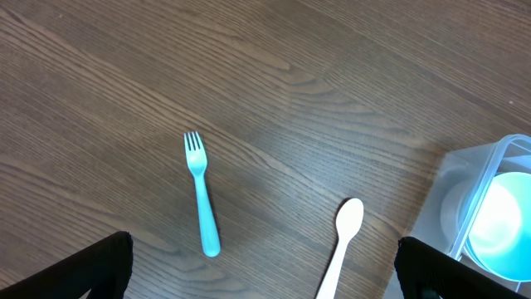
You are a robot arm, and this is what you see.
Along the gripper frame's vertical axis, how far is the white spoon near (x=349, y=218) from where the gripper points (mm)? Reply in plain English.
The gripper's vertical error to the white spoon near (x=349, y=218), expressed in its own frame, is 160 mm down.
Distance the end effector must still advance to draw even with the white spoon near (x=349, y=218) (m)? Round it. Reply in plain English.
In the pointing direction, the distance still to close between the jaws and the white spoon near (x=349, y=218) is 0.20 m.
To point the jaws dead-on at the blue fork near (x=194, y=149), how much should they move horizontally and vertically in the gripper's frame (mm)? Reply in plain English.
The in-plane displacement from the gripper axis to the blue fork near (x=194, y=149) amounts to 92 mm to the left and 79 mm down.
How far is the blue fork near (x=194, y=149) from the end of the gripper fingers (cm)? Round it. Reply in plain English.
The straight-line distance between the gripper tips and the blue fork near (x=194, y=149) is 27 cm.
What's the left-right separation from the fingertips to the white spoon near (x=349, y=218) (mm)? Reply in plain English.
With respect to the gripper tips, the lateral displacement of the white spoon near (x=349, y=218) is 107 mm to the right.
